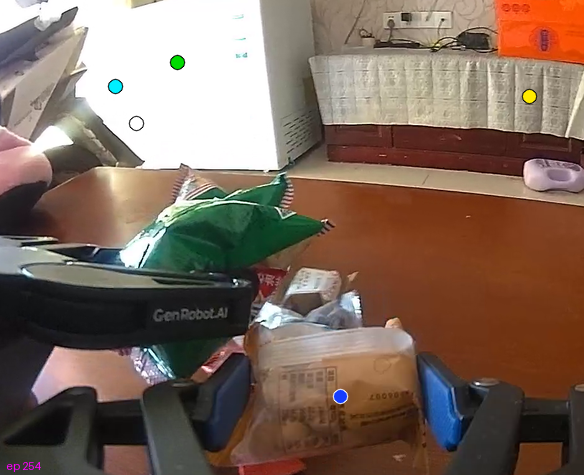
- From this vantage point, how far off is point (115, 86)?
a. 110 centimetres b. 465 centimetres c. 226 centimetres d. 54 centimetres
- c
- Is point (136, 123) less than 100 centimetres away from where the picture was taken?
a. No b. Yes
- a
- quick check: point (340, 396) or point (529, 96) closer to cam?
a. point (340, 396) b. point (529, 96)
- a
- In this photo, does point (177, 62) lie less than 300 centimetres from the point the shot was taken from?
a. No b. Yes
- b
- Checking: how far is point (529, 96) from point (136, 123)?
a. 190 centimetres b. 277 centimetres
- a
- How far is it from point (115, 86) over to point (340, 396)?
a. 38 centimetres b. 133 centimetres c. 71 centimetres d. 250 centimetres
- d
